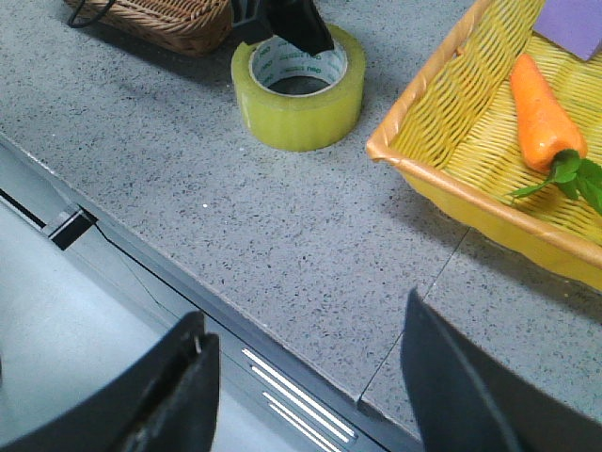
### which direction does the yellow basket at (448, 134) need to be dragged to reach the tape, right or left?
Left

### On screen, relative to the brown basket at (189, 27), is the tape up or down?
Down

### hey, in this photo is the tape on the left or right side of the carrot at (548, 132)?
Left

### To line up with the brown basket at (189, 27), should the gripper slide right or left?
Left

